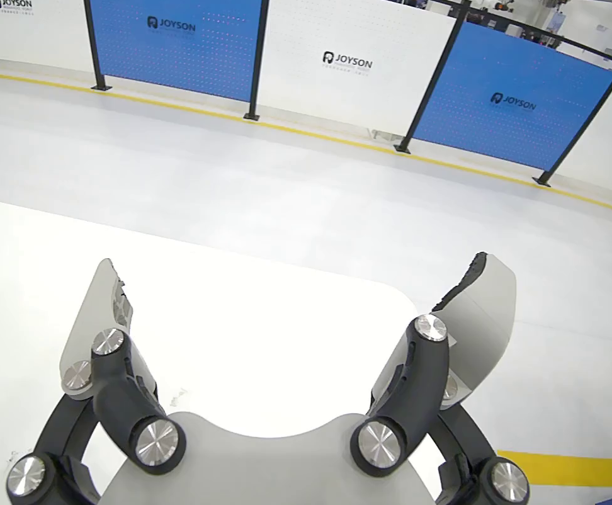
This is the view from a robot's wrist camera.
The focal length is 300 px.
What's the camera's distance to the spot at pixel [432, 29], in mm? 2195 millimeters.
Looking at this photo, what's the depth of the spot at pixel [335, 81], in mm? Roughly 2495 millimeters from the viewpoint.
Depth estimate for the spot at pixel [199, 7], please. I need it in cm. Close to 215.7 centimeters.
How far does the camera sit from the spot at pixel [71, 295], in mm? That's 362 millimeters.
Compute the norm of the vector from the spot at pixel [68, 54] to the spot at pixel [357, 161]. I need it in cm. Around 274.4 centimeters.
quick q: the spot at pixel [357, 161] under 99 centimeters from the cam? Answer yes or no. No
